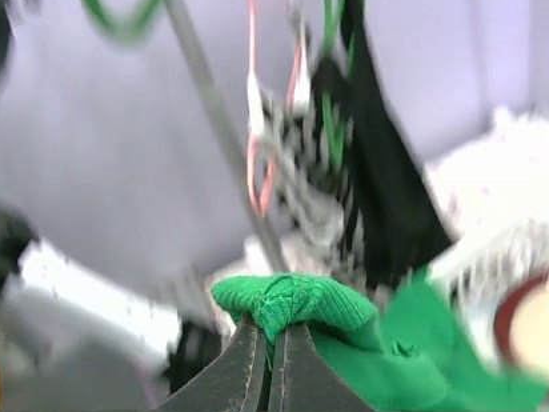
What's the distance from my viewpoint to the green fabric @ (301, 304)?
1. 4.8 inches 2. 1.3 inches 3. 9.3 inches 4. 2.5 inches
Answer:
1
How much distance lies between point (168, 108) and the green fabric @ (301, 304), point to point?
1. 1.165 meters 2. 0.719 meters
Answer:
2
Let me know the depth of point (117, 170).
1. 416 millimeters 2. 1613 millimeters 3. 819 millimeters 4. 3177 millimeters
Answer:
3
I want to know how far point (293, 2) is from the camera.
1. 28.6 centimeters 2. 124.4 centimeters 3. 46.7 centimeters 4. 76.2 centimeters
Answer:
4
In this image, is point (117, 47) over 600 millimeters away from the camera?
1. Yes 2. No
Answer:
1
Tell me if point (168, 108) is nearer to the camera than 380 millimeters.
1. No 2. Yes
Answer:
1
